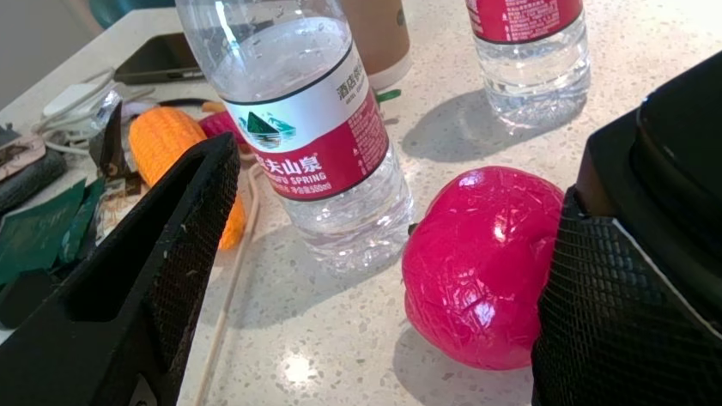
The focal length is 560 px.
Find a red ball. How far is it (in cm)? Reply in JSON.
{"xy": [477, 253], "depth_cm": 20.3}
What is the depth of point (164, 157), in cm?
35.0
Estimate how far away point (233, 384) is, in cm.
27.0
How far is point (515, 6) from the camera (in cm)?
28.9
